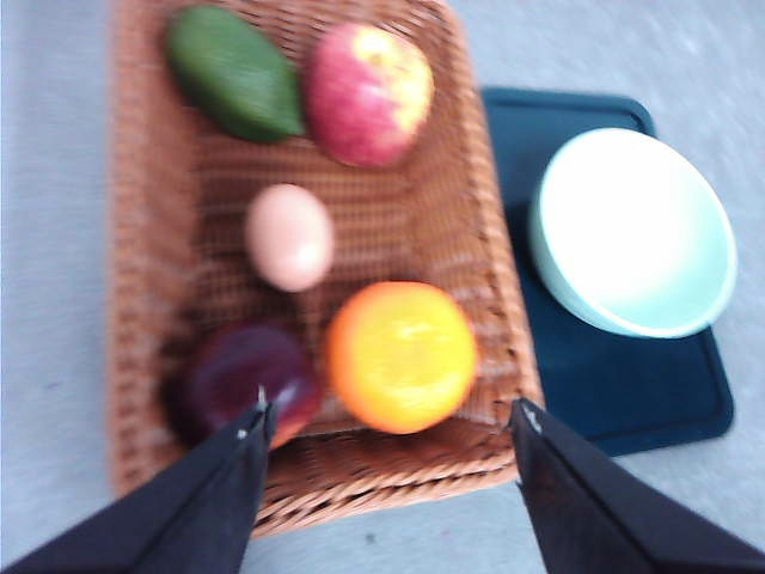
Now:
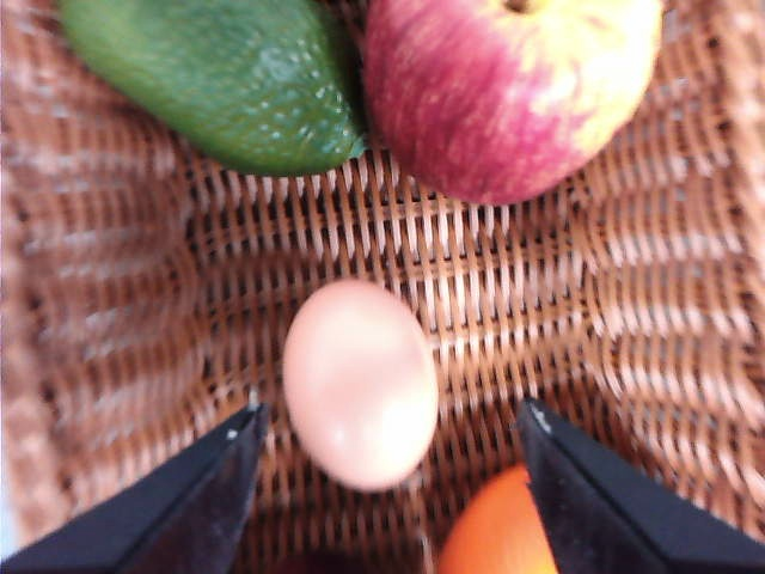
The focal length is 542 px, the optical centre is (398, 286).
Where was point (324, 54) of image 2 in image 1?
[285, 79]
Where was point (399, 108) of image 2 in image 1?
[320, 98]
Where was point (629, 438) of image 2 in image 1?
hidden
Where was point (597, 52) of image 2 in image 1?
[401, 81]
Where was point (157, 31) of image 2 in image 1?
[212, 51]
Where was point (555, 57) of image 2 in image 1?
[385, 79]
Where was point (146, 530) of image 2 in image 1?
on the gripper
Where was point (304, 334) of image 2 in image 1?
[262, 204]
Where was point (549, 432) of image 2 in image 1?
on the gripper
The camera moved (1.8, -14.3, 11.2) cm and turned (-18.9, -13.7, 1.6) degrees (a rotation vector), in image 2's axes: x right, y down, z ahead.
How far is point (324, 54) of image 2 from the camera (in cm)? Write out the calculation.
Match in image 1: (285, 79)
Lens distortion: small
With the camera's turn undone = (285, 79) rotated by (18.9, 13.7, -1.6) degrees = (398, -154)
Shift in y = -154 - 54 = -208 px
Pixels from centre = -154 - 286 = -440 px
Depth = (focal length * move down - pixels from centre * move ahead) / shift = (542 * (-14.3) - (-440) * 11.2) / (-208) = (-7750.6 - (-4928)) / (-208) = -2822.6 / (-208) = 13.6 cm
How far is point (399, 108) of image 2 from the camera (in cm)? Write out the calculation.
Match in image 1: (320, 98)
Lens distortion: small
With the camera's turn undone = (320, 98) rotated by (18.9, 13.7, -1.6) degrees = (440, -135)
Shift in y = -135 - 108 = -243 px
Pixels from centre = -135 - 286 = -421 px
Depth = (focal length * move down - pixels from centre * move ahead) / shift = (542 * (-14.3) - (-421) * 11.2) / (-243) = (-7750.6 - (-4715.2)) / (-243) = -3035.4 / (-243) = 12.5 cm
